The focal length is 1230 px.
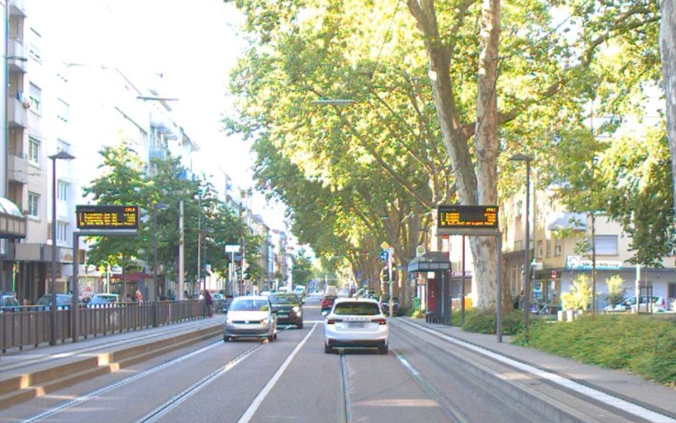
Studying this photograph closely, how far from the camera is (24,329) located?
91.9 ft

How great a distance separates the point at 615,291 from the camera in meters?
71.8

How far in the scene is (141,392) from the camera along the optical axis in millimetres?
19670

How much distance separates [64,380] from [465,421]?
7.99 m

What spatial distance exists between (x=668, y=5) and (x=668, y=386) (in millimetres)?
5968

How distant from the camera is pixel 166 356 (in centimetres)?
3063

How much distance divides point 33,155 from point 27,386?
48491mm

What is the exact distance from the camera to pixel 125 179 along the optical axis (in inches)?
2719

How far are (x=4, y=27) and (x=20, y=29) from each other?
3829 millimetres

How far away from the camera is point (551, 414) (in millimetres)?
13858

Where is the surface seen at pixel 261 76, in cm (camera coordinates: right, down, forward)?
(-412, -685, 6650)

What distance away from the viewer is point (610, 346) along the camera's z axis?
21.8 meters

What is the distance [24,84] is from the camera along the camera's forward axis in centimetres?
6347

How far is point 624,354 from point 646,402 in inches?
284

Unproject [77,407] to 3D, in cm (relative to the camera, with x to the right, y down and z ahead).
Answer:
(-363, 260, 1705)

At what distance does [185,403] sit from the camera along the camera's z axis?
17.5 m

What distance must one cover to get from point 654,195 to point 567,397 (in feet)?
113

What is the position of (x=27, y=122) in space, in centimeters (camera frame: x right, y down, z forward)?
(-1577, -430, 6326)
